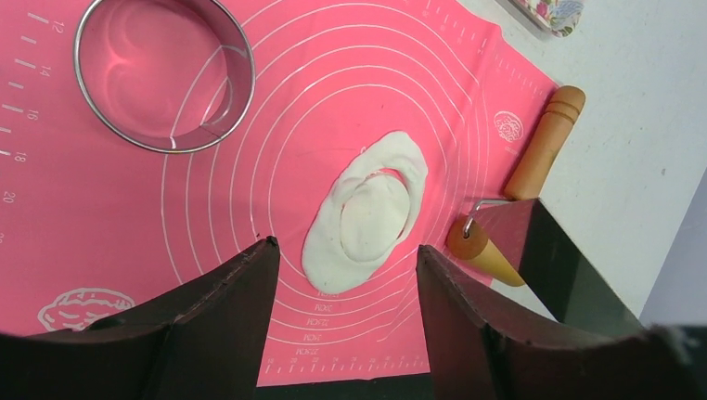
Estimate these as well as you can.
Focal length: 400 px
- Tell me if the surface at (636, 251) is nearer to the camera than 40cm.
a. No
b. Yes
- a.
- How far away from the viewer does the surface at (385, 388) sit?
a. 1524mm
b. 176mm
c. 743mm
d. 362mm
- d.
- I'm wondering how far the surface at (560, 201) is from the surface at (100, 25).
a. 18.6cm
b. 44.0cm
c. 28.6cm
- b.
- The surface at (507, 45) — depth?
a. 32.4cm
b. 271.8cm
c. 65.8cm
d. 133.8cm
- a.
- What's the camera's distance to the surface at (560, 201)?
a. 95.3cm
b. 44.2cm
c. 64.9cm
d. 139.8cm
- b.
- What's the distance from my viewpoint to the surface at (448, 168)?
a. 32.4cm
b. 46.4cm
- a.
